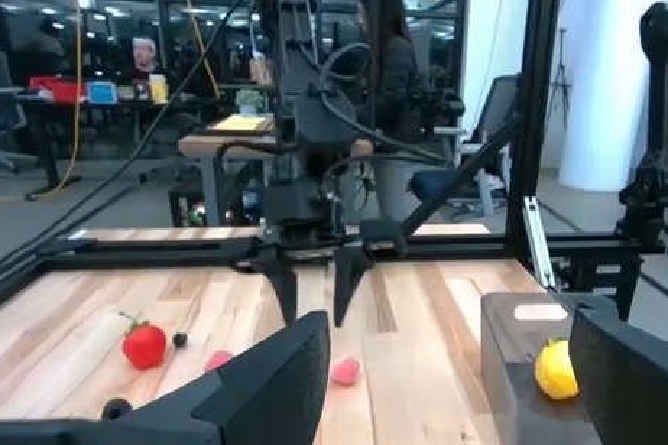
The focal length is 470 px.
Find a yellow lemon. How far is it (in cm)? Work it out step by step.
Location: (554, 374)
Endpoints: (547, 344), (560, 399)
Size in pixels = √((560 - 547)² + (399 - 344)²) = 57 px
Physical size ≈ 5.1 cm
Depth = focal length × physical size / size in pixels = 470 × 5.1 / 57 = 42.1 cm
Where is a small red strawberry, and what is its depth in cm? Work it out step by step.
Location: (146, 338)
Endpoints: (143, 321), (145, 369)
Size in pixels = √((145 - 143)² + (369 - 321)²) = 48 px
Physical size ≈ 4.9 cm
Depth = focal length × physical size / size in pixels = 470 × 4.9 / 48 = 48.0 cm
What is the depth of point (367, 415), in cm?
42.8
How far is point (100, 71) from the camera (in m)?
3.768
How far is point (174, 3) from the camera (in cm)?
376.8
